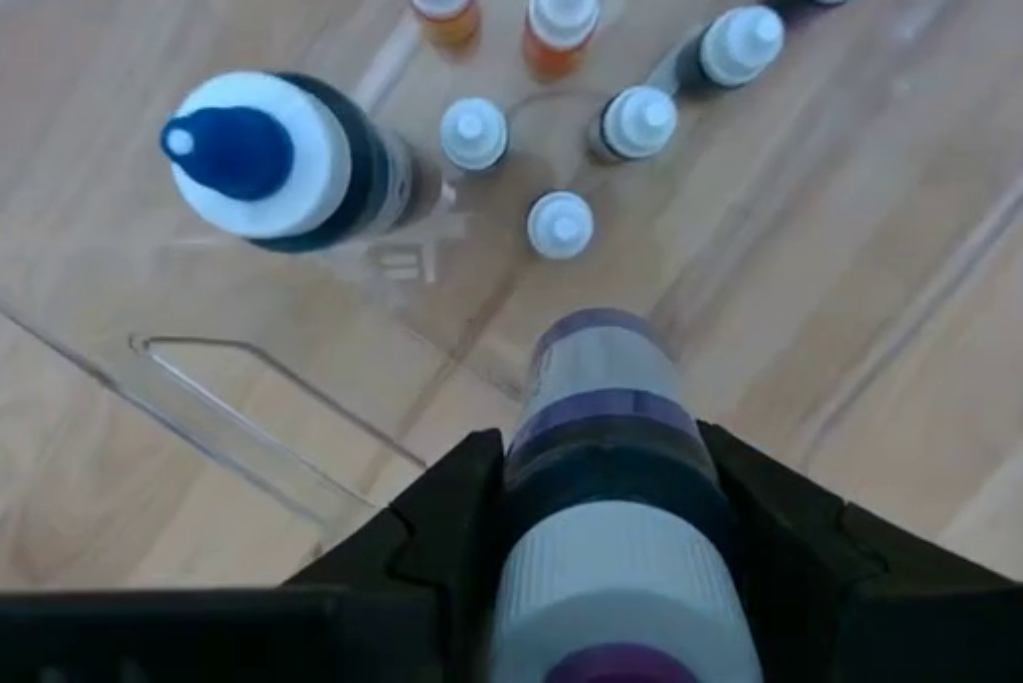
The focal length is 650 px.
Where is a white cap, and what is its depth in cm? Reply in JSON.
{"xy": [558, 224], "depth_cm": 17.8}
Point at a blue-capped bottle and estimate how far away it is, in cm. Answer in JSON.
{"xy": [297, 176], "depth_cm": 10.7}
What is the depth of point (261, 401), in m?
0.233
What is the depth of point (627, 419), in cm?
8.5
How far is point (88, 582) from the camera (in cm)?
24.2
